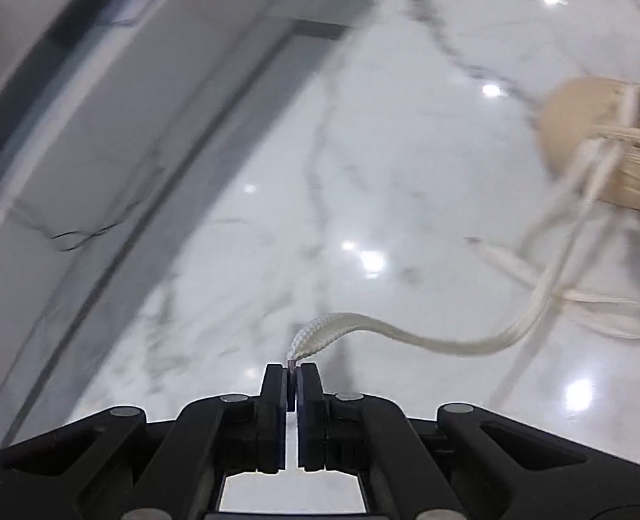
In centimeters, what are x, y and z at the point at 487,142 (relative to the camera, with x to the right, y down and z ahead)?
(16.0, -11.1, 45.2)

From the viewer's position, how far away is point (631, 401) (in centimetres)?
30.0

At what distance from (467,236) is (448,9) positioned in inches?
12.55

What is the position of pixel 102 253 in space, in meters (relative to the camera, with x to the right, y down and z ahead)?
(-0.686, -0.021, 1.483)

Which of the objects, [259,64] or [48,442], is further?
[259,64]

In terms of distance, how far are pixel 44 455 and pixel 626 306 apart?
0.379 m

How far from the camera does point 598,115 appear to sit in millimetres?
335

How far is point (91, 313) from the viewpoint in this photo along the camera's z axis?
1393 mm

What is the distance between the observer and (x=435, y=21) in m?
0.555

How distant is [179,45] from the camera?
1454mm

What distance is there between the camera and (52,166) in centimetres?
135.4

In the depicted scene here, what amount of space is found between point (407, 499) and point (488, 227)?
0.380m

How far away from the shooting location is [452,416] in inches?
3.87

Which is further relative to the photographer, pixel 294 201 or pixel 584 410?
pixel 294 201

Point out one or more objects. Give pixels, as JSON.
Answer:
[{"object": "lace", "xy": [425, 342]}]

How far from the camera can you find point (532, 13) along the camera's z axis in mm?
484

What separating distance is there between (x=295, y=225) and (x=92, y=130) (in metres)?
1.148

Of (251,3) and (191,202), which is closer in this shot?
(191,202)
